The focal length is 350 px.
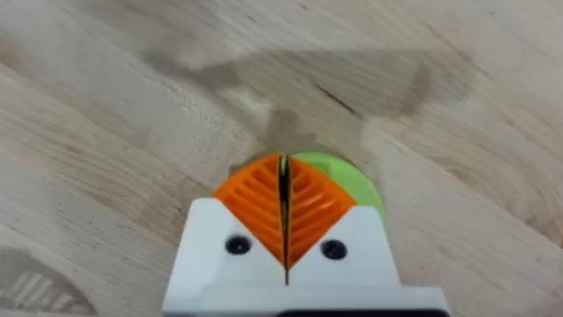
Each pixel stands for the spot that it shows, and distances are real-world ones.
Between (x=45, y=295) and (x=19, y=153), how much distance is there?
9.7 centimetres

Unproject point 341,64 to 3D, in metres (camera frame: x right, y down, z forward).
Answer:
(0.038, -0.059, 0.218)

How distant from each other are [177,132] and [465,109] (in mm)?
187

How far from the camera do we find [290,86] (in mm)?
218

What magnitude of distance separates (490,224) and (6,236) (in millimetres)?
324

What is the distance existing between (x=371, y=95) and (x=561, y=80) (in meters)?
0.125

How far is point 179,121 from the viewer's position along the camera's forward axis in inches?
8.60

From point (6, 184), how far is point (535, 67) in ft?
1.144

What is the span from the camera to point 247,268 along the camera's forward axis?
0.416 feet

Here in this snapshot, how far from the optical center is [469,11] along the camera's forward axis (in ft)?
0.712

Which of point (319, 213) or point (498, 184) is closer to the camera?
point (319, 213)

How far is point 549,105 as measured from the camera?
0.747ft

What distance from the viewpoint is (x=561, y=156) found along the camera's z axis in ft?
0.764

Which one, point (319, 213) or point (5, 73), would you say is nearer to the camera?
point (319, 213)

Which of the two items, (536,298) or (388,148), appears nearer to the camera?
(388,148)

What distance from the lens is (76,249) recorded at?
0.748 ft

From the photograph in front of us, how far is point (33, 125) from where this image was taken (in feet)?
0.705

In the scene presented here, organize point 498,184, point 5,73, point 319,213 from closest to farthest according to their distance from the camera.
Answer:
point 319,213, point 5,73, point 498,184

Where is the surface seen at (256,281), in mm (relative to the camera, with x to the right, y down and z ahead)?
(-9, 43, 121)

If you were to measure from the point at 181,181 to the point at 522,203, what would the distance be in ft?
0.755

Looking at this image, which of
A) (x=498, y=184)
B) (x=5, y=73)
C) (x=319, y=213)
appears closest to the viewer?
(x=319, y=213)

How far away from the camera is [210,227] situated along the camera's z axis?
0.147 m

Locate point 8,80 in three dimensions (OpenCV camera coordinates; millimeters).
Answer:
(-168, -48, 210)
